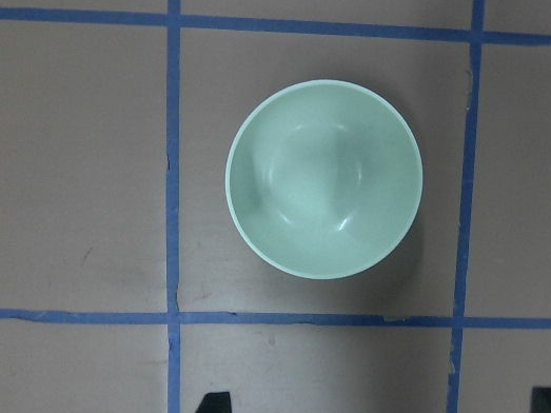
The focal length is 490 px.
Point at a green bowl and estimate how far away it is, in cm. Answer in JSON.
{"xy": [323, 178], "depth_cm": 39.4}
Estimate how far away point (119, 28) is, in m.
0.38
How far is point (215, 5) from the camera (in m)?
0.38
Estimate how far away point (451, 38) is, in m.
0.40
